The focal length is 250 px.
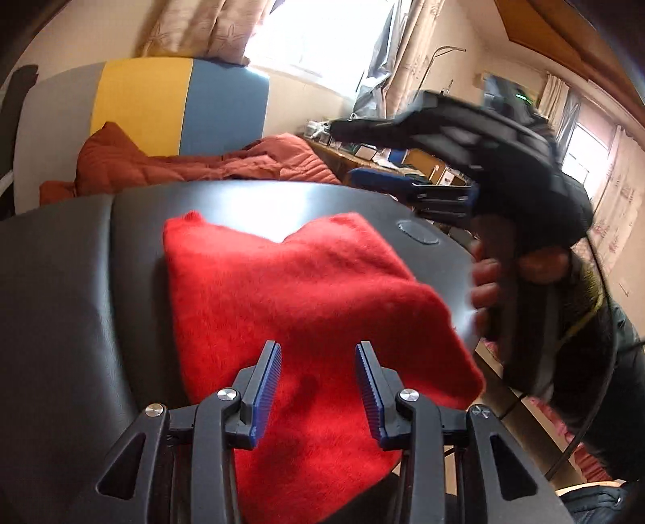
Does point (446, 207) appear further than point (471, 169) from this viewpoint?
Yes

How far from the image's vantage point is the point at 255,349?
151mm

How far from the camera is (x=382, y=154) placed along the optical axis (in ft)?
5.049

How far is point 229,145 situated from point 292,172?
0.421m

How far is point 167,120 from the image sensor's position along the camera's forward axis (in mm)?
649

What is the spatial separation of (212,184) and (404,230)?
48.9 centimetres

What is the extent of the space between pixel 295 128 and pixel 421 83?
4.035ft

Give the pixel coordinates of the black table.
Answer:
[60,302]

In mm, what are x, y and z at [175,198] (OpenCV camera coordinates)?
(-260, -150, 383)

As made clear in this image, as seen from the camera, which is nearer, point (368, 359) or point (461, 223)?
point (368, 359)

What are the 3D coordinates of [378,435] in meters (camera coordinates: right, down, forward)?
(0.021, 0.052, 0.070)

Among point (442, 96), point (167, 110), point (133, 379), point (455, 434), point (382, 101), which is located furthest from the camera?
point (382, 101)

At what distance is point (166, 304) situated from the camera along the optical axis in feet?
0.725

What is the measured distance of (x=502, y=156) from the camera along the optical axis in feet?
0.288

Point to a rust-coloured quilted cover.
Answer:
(193, 165)

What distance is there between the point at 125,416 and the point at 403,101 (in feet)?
6.470

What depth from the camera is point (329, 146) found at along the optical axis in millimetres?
1281

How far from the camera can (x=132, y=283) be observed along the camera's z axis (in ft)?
0.726

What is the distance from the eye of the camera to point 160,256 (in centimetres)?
26.8

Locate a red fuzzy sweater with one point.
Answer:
[302,290]
